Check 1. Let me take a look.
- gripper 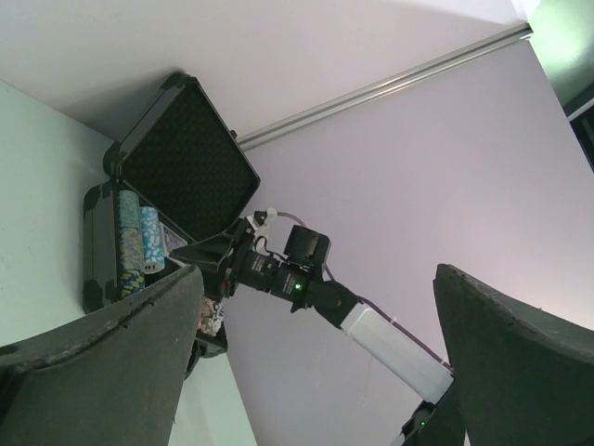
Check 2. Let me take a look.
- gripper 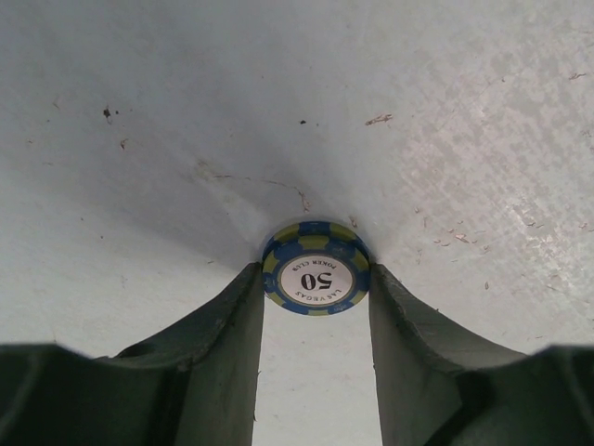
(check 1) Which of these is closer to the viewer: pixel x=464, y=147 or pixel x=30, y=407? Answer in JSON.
{"answer": "pixel x=30, y=407"}

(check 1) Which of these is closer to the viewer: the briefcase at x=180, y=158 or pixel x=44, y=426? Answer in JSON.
{"answer": "pixel x=44, y=426"}

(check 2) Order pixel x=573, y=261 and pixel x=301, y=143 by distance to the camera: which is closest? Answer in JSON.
{"answer": "pixel x=301, y=143"}

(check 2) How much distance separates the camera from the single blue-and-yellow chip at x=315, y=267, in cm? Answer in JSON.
{"answer_cm": 14.1}

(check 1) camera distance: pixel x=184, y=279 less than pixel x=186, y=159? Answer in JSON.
{"answer": true}

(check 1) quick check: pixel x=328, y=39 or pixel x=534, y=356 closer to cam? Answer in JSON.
{"answer": "pixel x=534, y=356"}

